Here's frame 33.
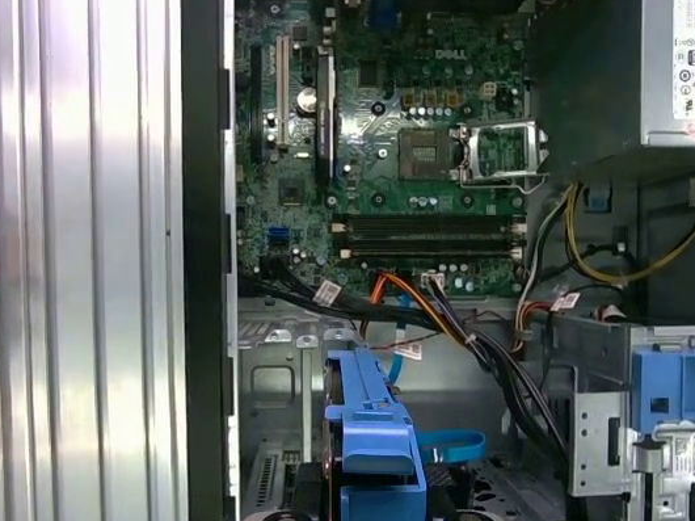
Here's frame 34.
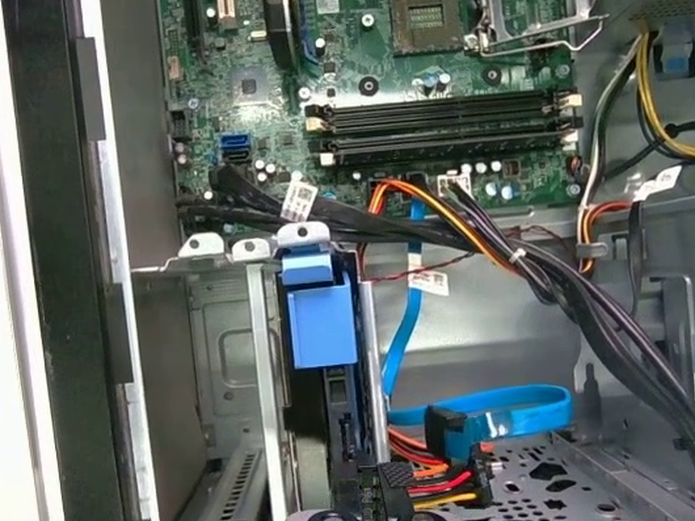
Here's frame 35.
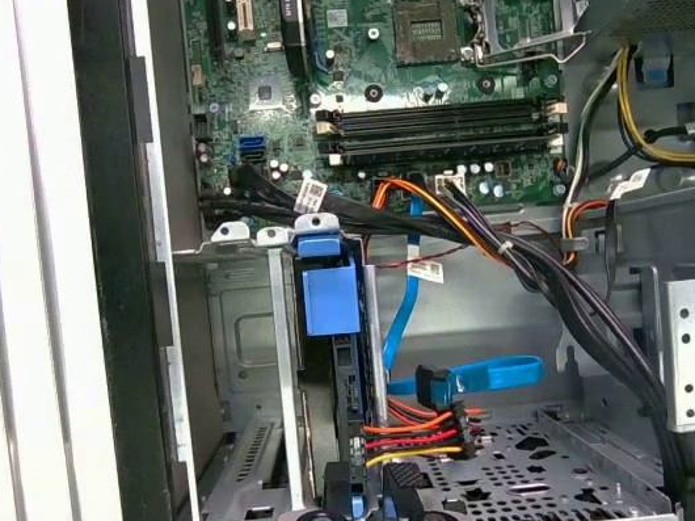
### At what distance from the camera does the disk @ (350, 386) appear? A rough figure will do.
~8 inches

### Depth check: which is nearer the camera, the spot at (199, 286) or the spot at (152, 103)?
the spot at (152, 103)

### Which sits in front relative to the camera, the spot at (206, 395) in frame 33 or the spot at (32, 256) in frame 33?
the spot at (206, 395) in frame 33

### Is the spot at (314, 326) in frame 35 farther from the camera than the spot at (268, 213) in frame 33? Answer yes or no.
no

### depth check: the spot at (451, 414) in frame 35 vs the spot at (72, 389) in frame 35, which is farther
the spot at (72, 389) in frame 35

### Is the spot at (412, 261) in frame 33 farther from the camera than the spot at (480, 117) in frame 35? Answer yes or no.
yes

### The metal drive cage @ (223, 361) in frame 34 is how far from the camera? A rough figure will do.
~13 inches

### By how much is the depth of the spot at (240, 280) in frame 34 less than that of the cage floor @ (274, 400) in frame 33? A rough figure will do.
4 inches

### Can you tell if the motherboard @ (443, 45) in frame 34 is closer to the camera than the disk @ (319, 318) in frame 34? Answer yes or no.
no

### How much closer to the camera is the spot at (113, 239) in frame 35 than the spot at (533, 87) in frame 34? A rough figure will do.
5 inches

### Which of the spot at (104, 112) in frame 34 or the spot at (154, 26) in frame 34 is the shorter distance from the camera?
the spot at (104, 112) in frame 34

